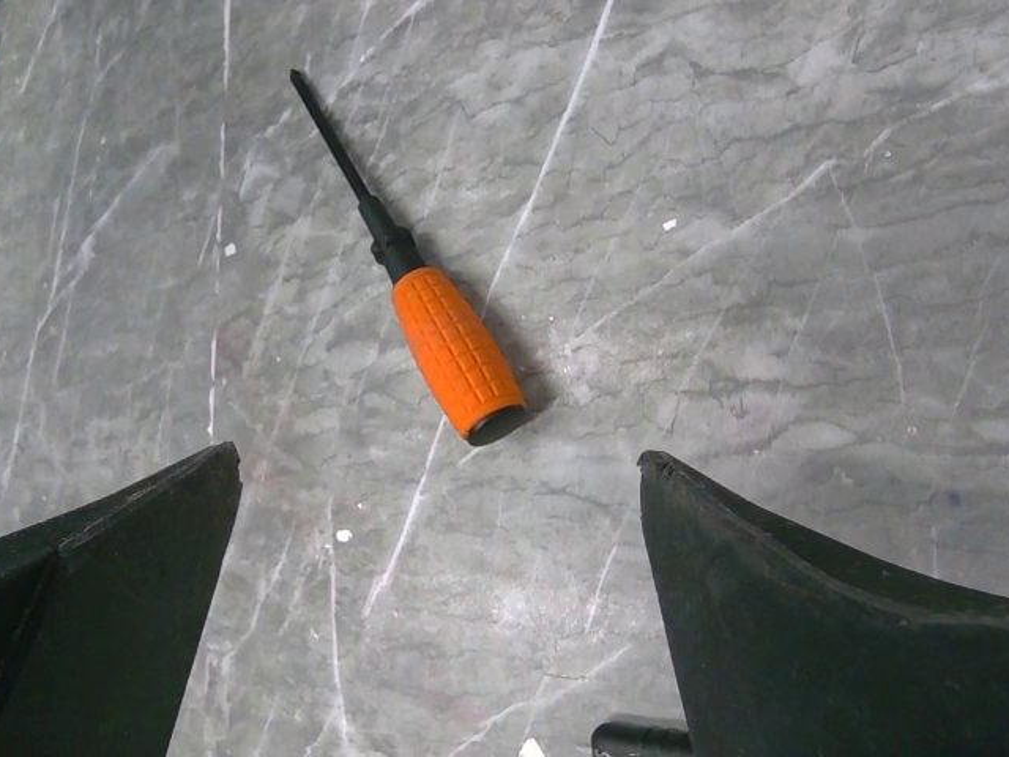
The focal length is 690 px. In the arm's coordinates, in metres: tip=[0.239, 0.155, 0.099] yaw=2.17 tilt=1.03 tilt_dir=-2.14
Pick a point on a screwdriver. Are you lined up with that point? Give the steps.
Screwdriver: at (454, 350)
Going straight down, the gripper lands at: (593, 442)
Gap right in the picture ≈ -0.037 m
Gap up in the picture ≈ 0.029 m
Picture right, in the arm's axes = (cos(yaw), sin(yaw)) = (cos(2.17), sin(2.17)) = (-0.564, 0.826)
Picture up, in the arm's axes = (-sin(yaw), cos(yaw)) = (-0.826, -0.564)
Move = gap right · picture right + gap up · picture up = -0.037 · (-0.564, 0.826) + 0.029 · (-0.826, -0.564) = (-0.003, -0.047) m
Target = tip + move = (0.239, 0.155) + (-0.003, -0.047) = (0.236, 0.108) m
Length of the move = √((-0.003)² + (-0.047)²) = 0.047 m
Lined up (within 0.02 m)? 0.047 ≥ 0.02, so no
